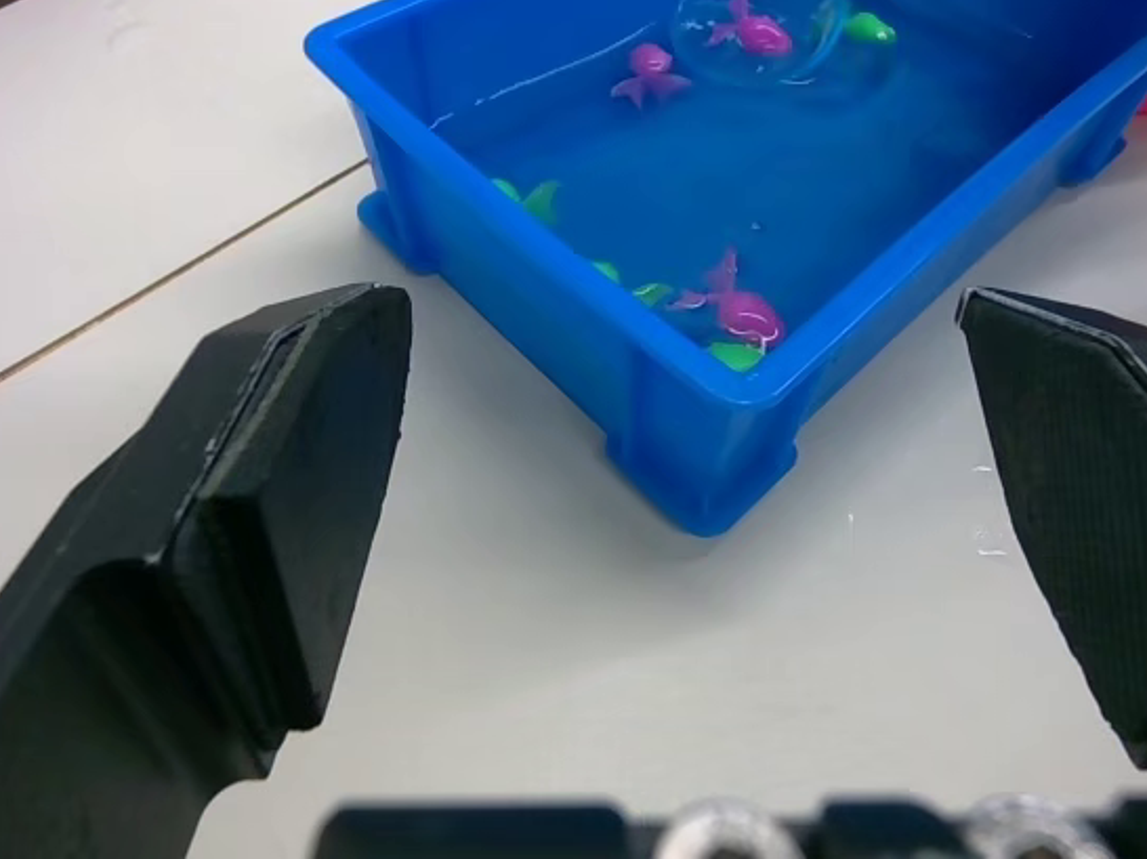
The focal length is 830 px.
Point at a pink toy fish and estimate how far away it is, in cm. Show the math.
Location: (759, 34)
Endpoints: (730, 9), (791, 41)
Span in pixels = sqrt((791 - 730)**2 + (41 - 9)**2) = 69 px
Actual span ~ 3.1 cm
Distance = focal length * actual span / span in pixels = 830 * 3.1 / 69 = 37.3 cm
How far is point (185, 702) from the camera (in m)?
0.061
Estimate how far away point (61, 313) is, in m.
0.295
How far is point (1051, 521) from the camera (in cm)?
8.1
